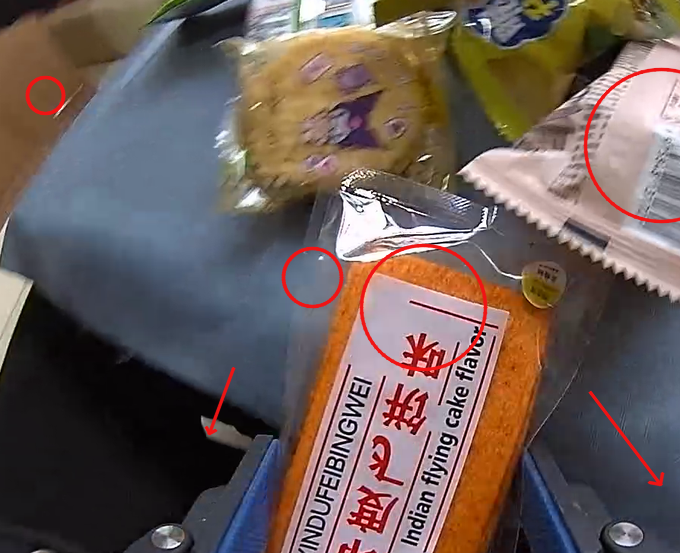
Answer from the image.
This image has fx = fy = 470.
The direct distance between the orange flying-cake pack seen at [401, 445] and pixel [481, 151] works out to 0.13 m.
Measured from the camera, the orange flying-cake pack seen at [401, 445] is 0.10 m away.
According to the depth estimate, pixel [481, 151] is 0.19 m from the camera.
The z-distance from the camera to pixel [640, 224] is 0.10 m.
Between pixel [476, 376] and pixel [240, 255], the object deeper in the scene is pixel [240, 255].
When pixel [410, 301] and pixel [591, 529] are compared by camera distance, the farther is pixel [410, 301].
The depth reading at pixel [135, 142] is 0.27 m.
